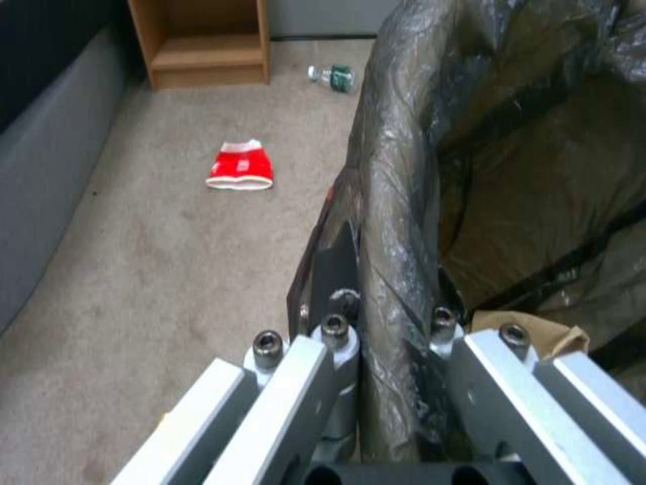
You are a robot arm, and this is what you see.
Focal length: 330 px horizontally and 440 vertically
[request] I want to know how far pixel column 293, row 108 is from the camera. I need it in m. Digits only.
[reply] 1.016
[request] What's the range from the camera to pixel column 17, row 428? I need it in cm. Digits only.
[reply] 46.9
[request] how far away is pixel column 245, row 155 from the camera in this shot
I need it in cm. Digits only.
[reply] 82.0
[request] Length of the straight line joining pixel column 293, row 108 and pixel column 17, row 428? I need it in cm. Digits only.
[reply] 82.3
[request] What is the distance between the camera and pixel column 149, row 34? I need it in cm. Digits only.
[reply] 104.3
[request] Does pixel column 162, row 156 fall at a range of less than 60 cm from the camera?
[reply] No
